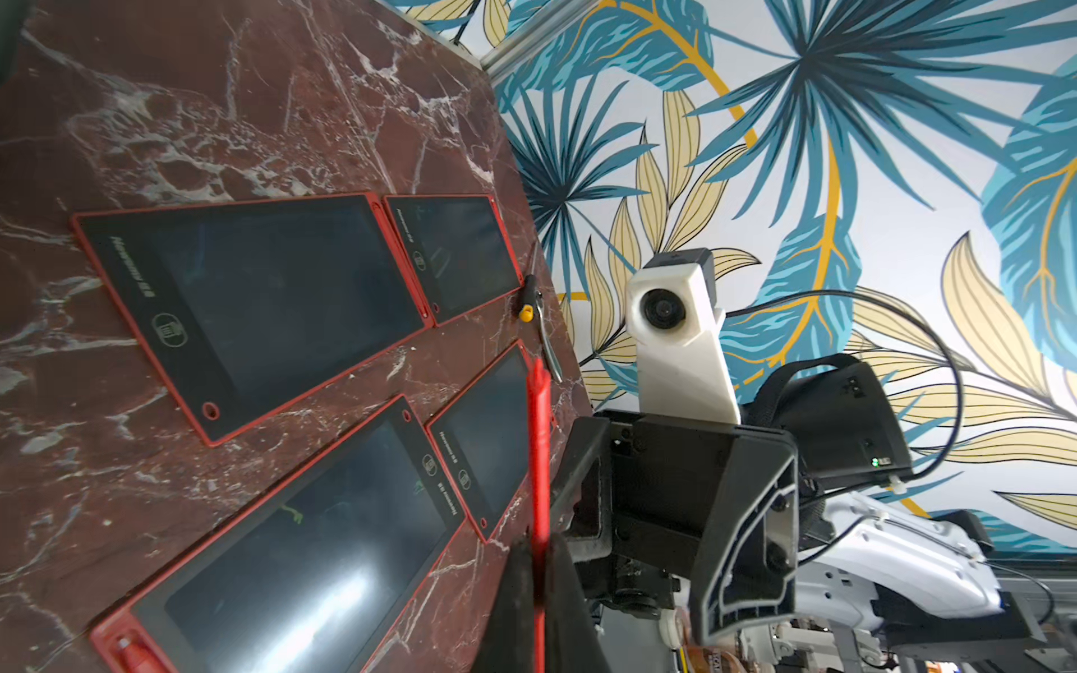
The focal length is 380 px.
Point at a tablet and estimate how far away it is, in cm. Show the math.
Location: (263, 295)
Endpoints: (136, 336), (376, 201)
Apparent size = sqrt((376 - 136)^2 + (336 - 201)^2) = 275 px
Actual size: about 22.3 cm
Distance = focal length * actual size / apparent size = 380 * 22.3 / 275 = 30.8 cm
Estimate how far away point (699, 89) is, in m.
0.60
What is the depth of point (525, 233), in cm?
66.9
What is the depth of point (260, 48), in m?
0.33
